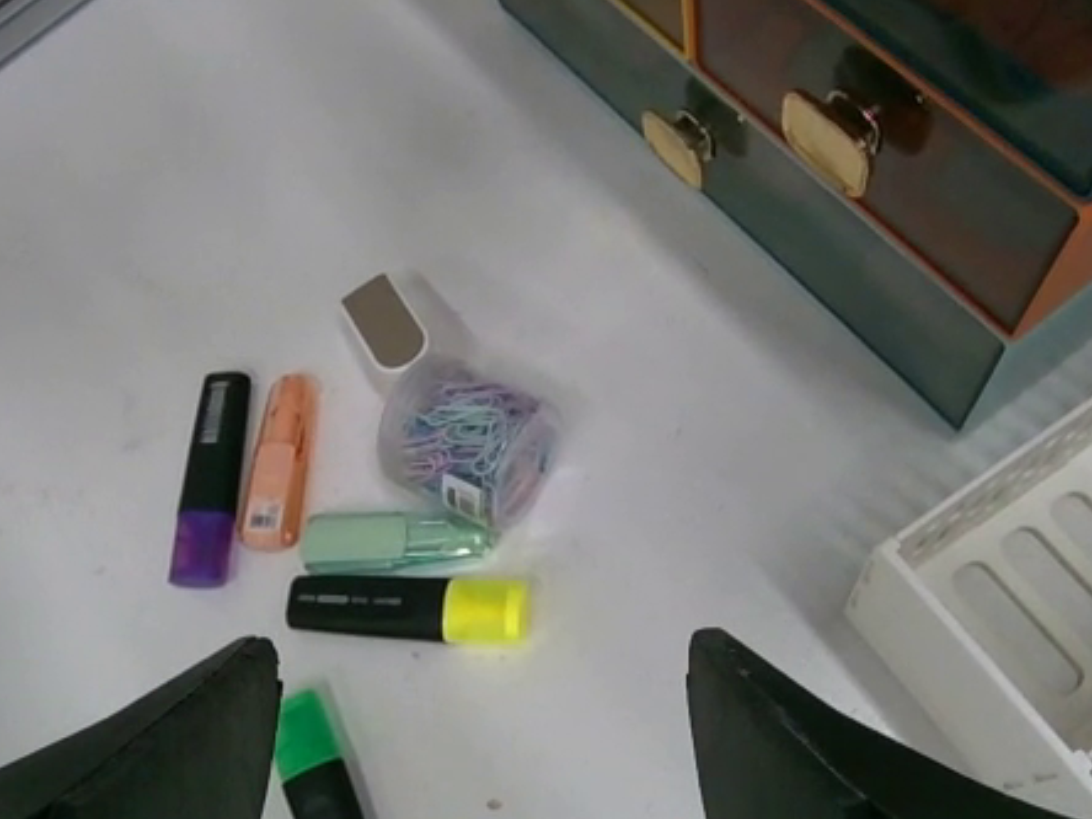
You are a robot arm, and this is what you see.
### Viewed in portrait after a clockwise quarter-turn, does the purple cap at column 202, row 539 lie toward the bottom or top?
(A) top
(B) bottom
(A) top

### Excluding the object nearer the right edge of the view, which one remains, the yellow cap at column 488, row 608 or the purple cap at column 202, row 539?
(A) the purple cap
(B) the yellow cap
(A) the purple cap

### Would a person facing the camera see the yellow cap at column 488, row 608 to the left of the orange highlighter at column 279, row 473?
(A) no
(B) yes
(B) yes

